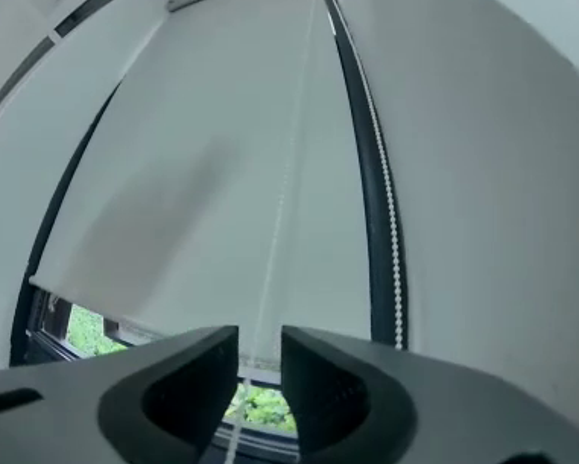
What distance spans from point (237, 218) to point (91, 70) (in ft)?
2.419

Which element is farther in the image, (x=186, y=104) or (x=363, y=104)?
(x=186, y=104)

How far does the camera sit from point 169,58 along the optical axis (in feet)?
1.686

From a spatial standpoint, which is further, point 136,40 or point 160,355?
point 136,40

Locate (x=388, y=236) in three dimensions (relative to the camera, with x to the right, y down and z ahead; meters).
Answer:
(0.114, 0.006, 0.258)

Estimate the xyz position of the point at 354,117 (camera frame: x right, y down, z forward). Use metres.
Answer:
(0.105, -0.175, 0.329)

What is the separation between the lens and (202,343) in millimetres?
81

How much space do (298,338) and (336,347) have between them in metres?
0.018

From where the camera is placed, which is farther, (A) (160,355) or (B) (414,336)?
(B) (414,336)

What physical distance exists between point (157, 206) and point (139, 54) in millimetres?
742

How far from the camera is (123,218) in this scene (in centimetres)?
35.5

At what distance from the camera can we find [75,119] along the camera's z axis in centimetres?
44.3

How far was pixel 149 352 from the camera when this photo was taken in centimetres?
6.5

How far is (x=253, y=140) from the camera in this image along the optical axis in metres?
0.354

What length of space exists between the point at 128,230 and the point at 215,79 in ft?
1.220

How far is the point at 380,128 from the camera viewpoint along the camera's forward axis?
0.308 meters

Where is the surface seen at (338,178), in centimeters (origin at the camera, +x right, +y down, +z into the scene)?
(6.8, -7.2, 30.9)

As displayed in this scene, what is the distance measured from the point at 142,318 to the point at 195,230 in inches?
6.24

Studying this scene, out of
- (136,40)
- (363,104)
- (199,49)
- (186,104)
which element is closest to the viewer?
(363,104)

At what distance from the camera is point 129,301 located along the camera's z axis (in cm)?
30.5

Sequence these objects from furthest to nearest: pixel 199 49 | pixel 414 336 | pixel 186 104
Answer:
pixel 199 49
pixel 186 104
pixel 414 336

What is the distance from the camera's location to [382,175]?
285 millimetres

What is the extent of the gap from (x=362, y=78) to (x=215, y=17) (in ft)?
2.092
